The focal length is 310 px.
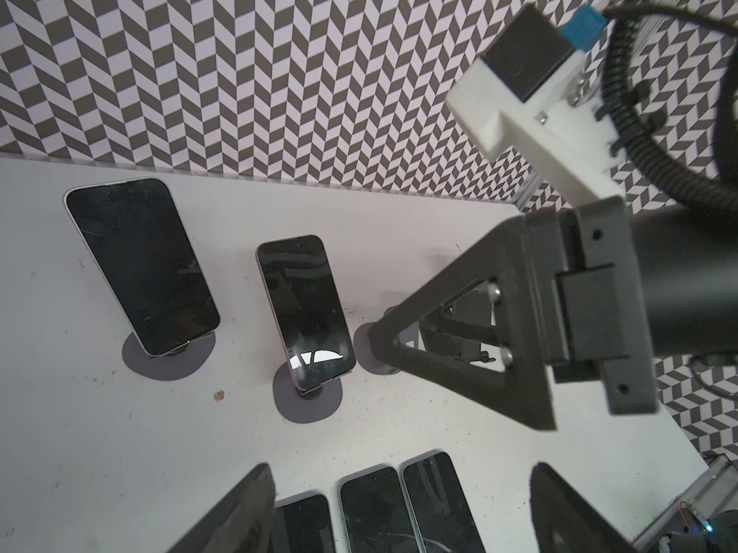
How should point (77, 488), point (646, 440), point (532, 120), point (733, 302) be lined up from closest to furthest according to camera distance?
point (733, 302) → point (532, 120) → point (77, 488) → point (646, 440)

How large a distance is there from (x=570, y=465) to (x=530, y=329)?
0.474m

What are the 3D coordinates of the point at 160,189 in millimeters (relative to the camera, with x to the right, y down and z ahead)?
(-187, -72, 303)

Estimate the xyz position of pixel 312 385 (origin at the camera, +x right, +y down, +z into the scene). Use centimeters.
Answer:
(-5.6, 10.8, 31.8)

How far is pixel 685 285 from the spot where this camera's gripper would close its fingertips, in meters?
0.115

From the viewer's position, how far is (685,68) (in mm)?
600

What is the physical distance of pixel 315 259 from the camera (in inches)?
13.81

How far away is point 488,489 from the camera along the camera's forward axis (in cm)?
36.6

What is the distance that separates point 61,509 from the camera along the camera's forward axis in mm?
267

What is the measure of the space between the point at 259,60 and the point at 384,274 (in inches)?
14.27

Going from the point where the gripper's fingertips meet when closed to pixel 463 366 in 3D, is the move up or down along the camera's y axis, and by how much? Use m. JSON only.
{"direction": "up", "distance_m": 0.024}

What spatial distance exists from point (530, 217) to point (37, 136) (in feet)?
2.240

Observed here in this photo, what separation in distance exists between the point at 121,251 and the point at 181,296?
0.059 m

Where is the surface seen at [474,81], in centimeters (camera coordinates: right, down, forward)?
(4.9, -8.3, 14.5)

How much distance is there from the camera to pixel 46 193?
458mm

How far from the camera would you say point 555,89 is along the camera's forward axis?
13.1 cm

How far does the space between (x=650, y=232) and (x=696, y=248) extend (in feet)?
0.046

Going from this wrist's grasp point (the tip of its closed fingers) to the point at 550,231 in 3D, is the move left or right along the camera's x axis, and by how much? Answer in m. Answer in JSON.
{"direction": "right", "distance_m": 0.051}

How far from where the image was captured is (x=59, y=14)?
0.422 meters

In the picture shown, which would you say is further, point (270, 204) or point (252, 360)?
point (270, 204)

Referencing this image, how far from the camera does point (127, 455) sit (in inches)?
11.80

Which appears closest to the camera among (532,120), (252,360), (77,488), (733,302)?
(733,302)

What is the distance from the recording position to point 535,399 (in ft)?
0.321

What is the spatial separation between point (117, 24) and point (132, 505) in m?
0.519

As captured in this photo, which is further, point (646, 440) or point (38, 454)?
point (646, 440)

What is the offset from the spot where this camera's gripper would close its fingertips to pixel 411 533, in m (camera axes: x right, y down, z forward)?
(0.038, 0.201, 0.221)

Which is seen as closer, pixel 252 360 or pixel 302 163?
pixel 252 360
